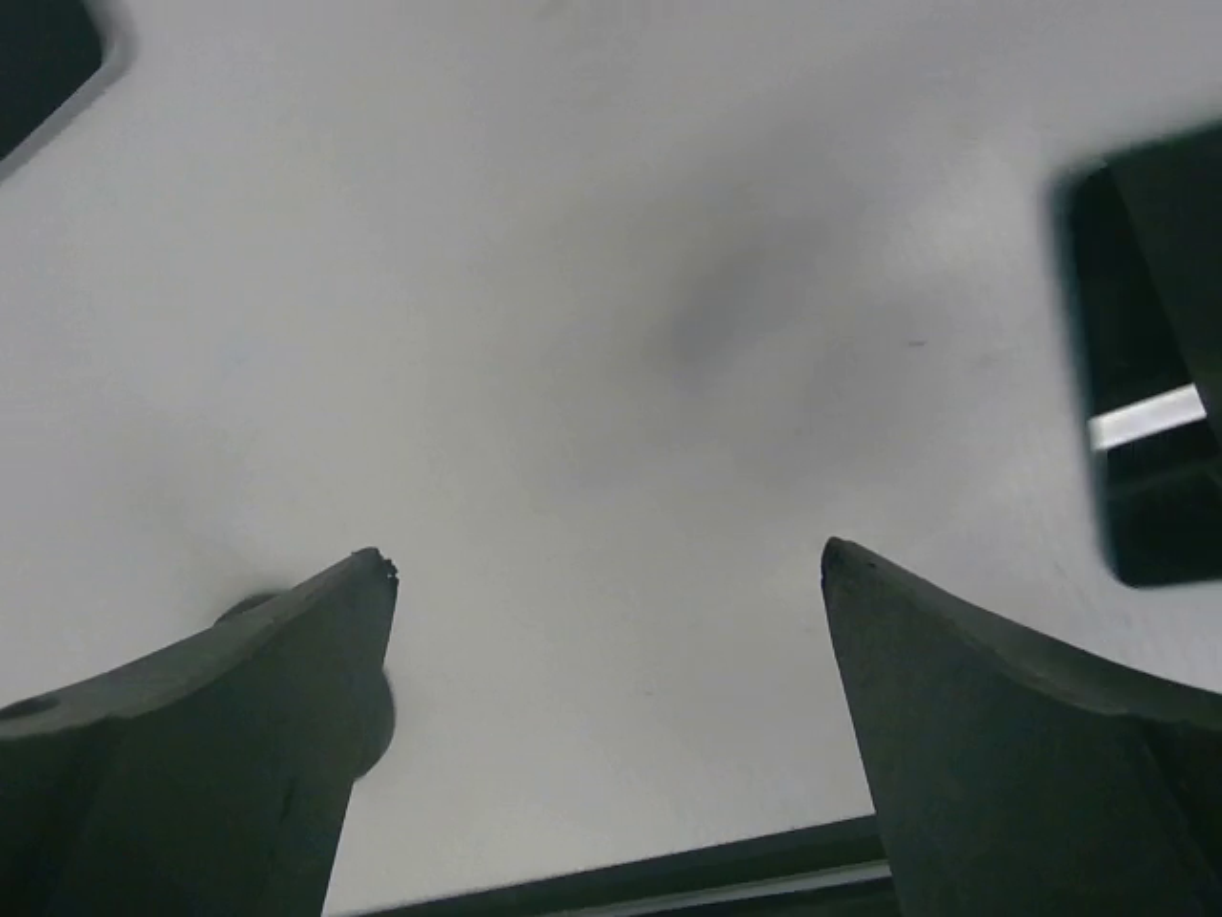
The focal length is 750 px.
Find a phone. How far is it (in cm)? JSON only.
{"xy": [1138, 211], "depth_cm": 22.7}
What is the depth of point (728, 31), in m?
0.249
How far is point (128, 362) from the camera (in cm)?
36.9
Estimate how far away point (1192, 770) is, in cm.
5.4
